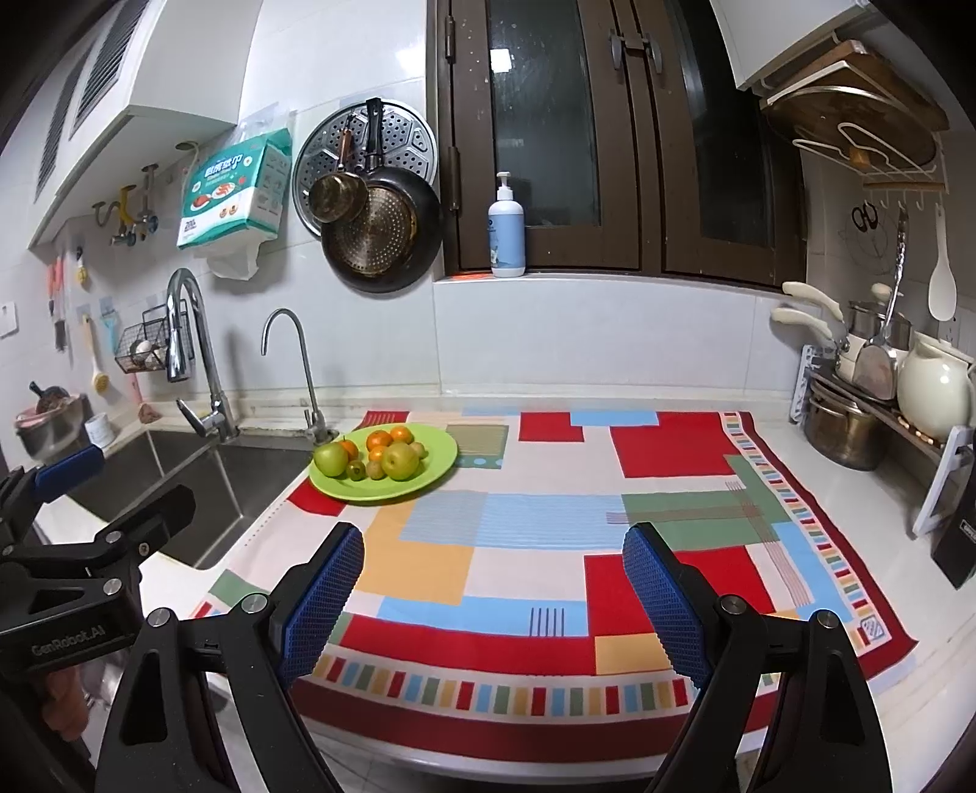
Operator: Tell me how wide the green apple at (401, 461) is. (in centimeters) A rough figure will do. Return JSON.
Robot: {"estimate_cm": 5}
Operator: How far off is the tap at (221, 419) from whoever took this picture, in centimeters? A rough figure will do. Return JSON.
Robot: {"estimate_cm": 66}
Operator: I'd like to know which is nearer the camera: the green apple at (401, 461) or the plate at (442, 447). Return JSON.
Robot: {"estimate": "green apple"}
